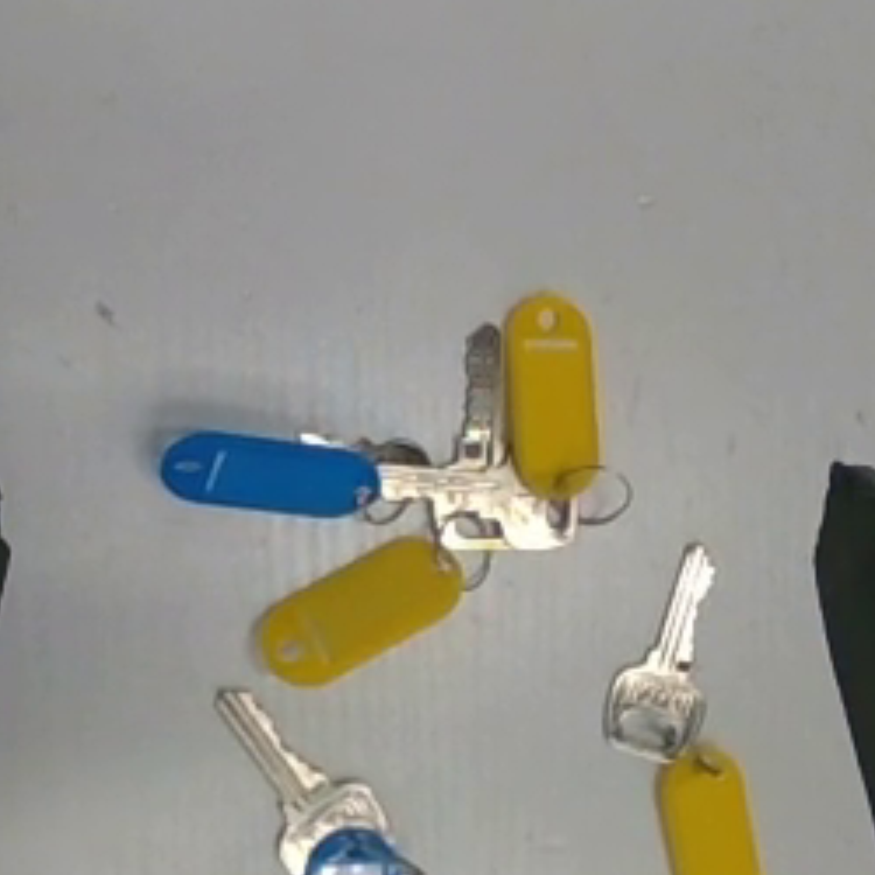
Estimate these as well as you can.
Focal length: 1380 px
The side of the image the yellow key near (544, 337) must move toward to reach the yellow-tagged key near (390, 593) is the left.
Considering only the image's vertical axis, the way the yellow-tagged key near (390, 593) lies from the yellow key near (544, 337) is down.
